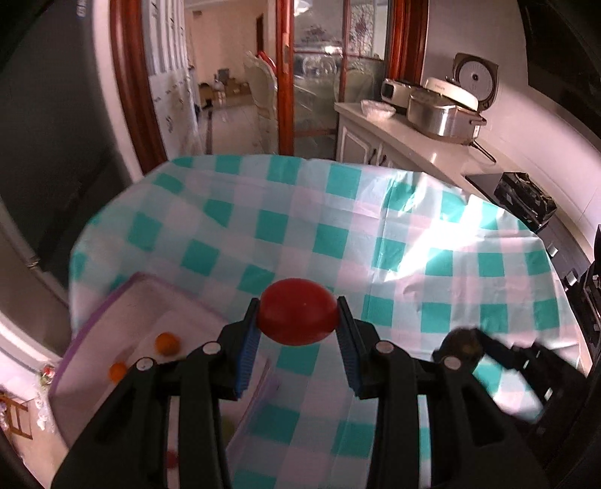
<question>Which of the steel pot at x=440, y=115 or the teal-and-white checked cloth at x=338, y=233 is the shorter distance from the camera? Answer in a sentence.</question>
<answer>In the depth comparison of the steel pot at x=440, y=115 and the teal-and-white checked cloth at x=338, y=233, the closer one is the teal-and-white checked cloth.</answer>
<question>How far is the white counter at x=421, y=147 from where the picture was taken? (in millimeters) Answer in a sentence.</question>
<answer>The estimated depth of the white counter at x=421, y=147 from the camera is 656 mm.</answer>
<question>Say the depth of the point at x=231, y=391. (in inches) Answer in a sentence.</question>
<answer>The z-distance from the camera to the point at x=231, y=391 is 2.5 in.</answer>
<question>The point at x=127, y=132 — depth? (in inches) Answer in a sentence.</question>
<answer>From the lens, the point at x=127, y=132 is about 29.7 in away.</answer>
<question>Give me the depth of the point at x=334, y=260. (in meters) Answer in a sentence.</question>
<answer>Along the camera's viewing axis, the point at x=334, y=260 is 0.425 m out.</answer>
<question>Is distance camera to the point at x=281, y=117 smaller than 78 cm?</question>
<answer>no</answer>
